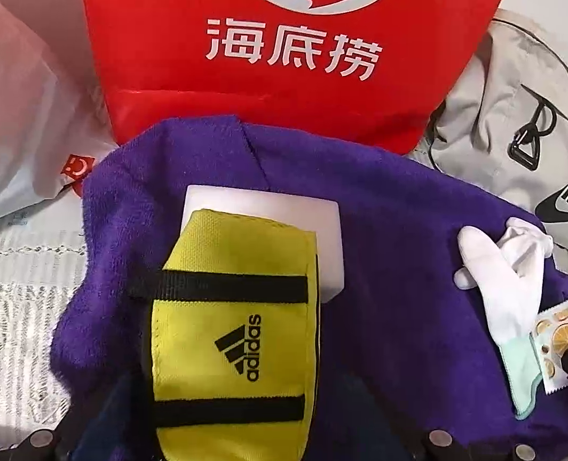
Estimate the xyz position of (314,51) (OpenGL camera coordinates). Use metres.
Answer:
(0.020, 0.101, -0.165)

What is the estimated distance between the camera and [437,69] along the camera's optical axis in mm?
175

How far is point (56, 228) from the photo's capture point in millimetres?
168

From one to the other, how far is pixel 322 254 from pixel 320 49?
0.373ft

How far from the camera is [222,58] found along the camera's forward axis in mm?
165

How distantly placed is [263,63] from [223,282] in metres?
0.128

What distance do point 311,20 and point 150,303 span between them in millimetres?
157

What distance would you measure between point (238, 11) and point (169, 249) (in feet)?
0.421

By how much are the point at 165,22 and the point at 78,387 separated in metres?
0.176

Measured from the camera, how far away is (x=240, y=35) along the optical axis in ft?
0.503

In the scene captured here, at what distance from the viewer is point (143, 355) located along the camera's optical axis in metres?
0.101

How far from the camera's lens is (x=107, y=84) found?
0.552 ft

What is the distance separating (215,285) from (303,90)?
0.135 metres

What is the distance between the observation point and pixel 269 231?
0.409 feet

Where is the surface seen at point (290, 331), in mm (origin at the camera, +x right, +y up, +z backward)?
(3, -39, -122)

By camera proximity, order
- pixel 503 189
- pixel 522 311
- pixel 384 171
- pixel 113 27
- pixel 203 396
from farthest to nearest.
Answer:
pixel 503 189, pixel 384 171, pixel 522 311, pixel 113 27, pixel 203 396

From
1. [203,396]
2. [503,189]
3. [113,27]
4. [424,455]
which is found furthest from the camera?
[503,189]

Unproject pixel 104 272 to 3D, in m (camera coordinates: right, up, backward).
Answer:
(-0.078, -0.017, -0.128)

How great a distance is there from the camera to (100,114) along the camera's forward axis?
0.201 meters

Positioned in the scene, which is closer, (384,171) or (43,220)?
(43,220)

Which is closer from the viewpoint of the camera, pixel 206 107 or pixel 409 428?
pixel 409 428

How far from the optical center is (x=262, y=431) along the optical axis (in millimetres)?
108

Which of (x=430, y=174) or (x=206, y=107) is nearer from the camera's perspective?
(x=206, y=107)
